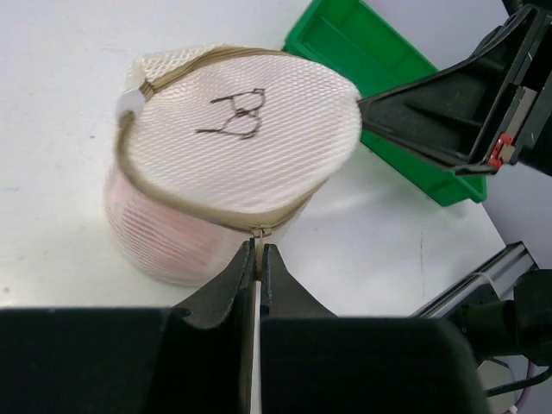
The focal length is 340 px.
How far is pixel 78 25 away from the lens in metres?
0.342

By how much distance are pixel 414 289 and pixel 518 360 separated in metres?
0.208

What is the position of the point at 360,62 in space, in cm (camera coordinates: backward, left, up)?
(-60.1, -15.4, 26.3)

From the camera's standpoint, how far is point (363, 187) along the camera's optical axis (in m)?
0.462

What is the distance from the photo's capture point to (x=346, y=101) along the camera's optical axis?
0.205m

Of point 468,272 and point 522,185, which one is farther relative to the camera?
point 522,185

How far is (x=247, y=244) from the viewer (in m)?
0.138

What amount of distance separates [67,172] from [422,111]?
27.6 cm

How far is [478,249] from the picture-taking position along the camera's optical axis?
1.794 feet

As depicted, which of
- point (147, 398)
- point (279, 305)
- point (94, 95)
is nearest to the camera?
point (147, 398)

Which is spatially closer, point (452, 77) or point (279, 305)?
point (279, 305)

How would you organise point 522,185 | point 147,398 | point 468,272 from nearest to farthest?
point 147,398
point 468,272
point 522,185

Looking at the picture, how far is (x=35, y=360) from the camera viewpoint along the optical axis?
0.031m

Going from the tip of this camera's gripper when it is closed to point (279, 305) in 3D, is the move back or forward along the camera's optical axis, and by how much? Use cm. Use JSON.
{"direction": "back", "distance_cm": 6.9}

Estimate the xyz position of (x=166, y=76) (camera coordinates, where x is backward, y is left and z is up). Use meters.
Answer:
(-0.196, 0.064, 0.078)

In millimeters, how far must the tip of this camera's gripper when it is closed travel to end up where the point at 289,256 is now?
211

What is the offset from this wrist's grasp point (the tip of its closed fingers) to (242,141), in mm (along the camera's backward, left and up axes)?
(-33, 11, 54)

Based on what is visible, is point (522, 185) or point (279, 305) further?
point (522, 185)

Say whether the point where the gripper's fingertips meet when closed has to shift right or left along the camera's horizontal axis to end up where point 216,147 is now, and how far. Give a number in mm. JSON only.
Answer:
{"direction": "left", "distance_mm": 25}

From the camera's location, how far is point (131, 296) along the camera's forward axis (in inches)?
10.49

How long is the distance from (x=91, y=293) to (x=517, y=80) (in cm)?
32.0

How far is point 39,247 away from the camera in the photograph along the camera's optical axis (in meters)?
0.248

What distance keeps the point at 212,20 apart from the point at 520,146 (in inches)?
15.96

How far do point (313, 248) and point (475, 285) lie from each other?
10.97 inches

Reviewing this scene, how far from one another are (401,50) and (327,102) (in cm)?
48.7

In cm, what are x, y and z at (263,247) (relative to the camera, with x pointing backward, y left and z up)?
(-13.7, 0.5, -1.6)

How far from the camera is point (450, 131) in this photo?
21.6 centimetres
